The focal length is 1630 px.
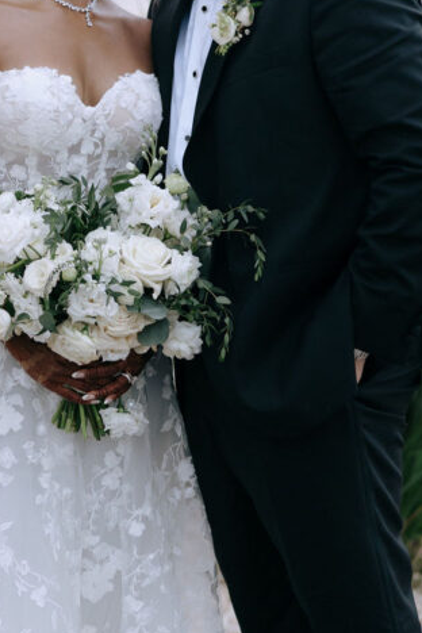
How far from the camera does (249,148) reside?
9.86 feet

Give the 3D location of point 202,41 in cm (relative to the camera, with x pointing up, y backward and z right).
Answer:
(54, -319, -2)

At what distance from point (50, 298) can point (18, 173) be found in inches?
13.8

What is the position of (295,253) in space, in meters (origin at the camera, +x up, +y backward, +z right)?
(0.11, -2.97, 0.15)

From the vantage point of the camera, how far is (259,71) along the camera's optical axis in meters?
2.99

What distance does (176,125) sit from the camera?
321cm

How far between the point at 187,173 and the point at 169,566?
790 millimetres

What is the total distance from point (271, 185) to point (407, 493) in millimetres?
2600

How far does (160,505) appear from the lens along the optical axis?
328 centimetres

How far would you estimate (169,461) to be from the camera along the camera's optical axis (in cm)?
328

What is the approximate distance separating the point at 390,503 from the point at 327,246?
0.50m

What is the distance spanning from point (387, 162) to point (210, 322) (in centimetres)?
47

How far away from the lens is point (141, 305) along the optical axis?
2888 millimetres

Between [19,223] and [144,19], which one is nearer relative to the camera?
[19,223]

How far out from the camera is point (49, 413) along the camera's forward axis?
3.16 meters

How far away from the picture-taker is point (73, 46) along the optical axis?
3195 mm

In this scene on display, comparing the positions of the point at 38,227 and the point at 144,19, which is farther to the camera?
the point at 144,19

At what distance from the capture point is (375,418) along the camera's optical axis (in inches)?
120

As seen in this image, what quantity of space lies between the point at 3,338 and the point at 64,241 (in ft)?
0.73

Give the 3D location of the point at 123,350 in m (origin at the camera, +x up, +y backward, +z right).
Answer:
(-0.06, -2.98, -0.16)
